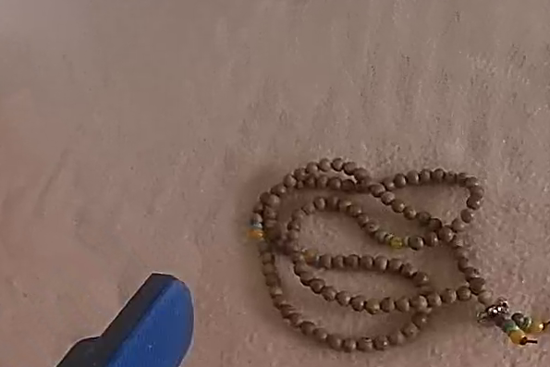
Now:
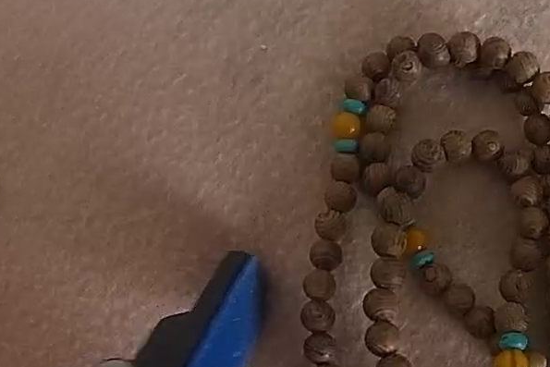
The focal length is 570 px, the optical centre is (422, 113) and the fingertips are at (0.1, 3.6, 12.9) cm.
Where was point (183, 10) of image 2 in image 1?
[167, 228]
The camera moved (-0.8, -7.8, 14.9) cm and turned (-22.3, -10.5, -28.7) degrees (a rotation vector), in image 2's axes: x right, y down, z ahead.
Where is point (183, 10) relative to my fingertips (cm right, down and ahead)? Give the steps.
Match in image 1: (167, 228)
Lens distortion: too large to triangulate
Estimated depth ≈ 13.5 cm
Right of the camera ≈ -6.1 cm
Down from the camera ≈ -2.6 cm
From the fingertips = (right, down, depth) - fingertips = (-6.1, -2.6, 13.5) - (0.1, 3.6, 12.9) = (-6.2, -6.2, 0.6) cm
Between the fingers? no
